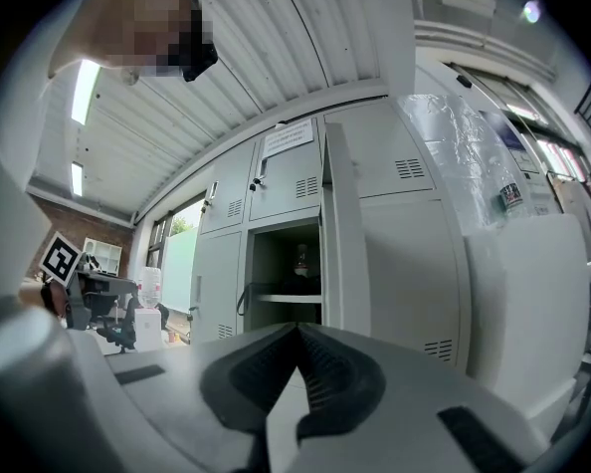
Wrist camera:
Pixel (380, 332) further away than pixel (358, 209)? (yes/no)
=> Yes.
Pixel (440, 274) further away than pixel (206, 306)? (yes/no)
=> No.
Pixel (255, 292) further away than pixel (198, 194)? (yes/no)
=> No.
Please estimate how far pixel (440, 274) lies from pixel (255, 292).
=> 19.6 inches.
What is the distance between pixel (233, 223) and pixel (198, 194), measured point to point?
=> 84.3 inches.
Range to pixel (233, 223)?
=> 20.5 inches.
